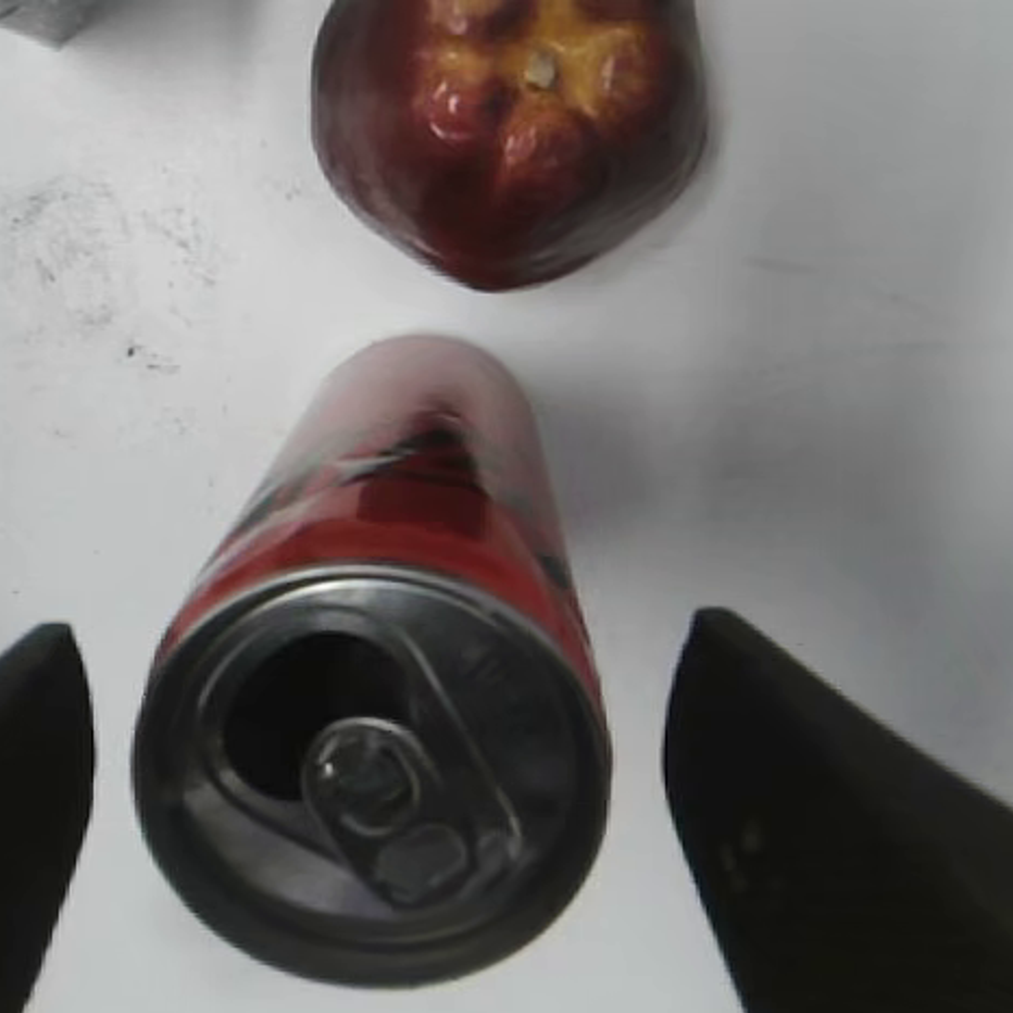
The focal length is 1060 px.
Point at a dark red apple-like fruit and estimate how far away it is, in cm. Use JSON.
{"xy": [509, 120], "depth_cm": 16.0}
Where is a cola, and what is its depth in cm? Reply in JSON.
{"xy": [379, 751], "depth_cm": 11.8}
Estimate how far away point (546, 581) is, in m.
0.123
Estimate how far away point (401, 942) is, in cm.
12.4
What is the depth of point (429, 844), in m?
0.120
